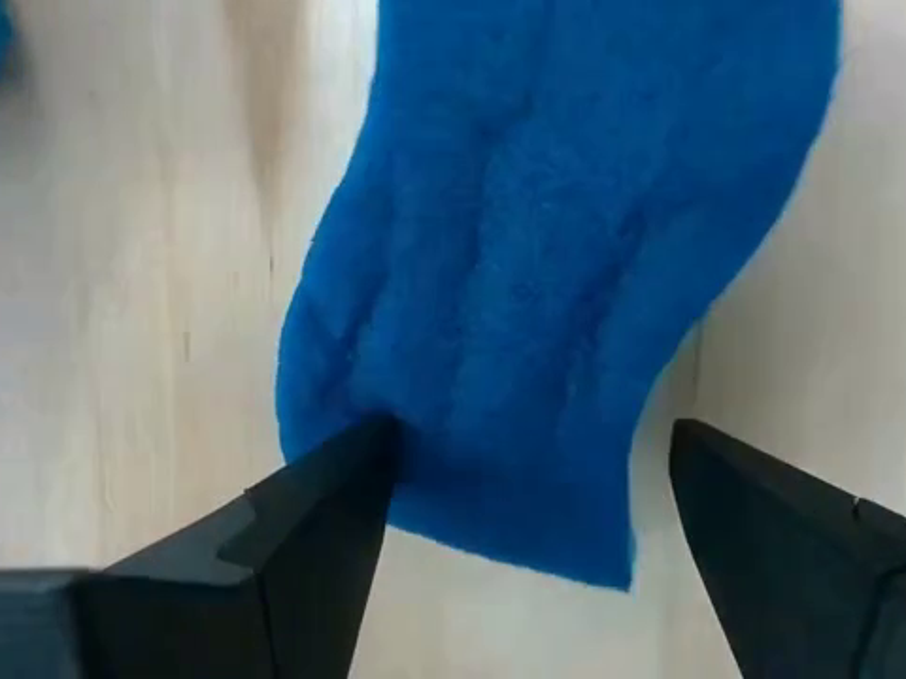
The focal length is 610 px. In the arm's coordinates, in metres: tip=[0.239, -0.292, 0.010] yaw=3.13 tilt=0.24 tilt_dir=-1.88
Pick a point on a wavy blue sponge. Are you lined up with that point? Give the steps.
Wavy blue sponge: at (536, 264)
Where the gripper would land: (542, 451)
Gap right in the image ≈ -0.002 m
Gap up in the image ≈ 0.033 m
Image right, in the arm's axes = (cos(yaw), sin(yaw)) = (cos(3.13), sin(3.13)) = (-1.000, 0.012)
Image up, in the arm's axes = (-sin(yaw), cos(yaw)) = (-0.012, -1.000)
Move = gap right × image right + gap up × image up = -0.002 × (-1.000, 0.012) + 0.033 × (-0.012, -1.000) = (0.002, -0.033) m
New position = tip + move = (0.239, -0.292) + (0.002, -0.033) = (0.241, -0.325) m
Length of the move = √(0.002² + (-0.033)²) = 0.033 m
Lined up (within 0.02 m)? 0.033 ≥ 0.02, so no
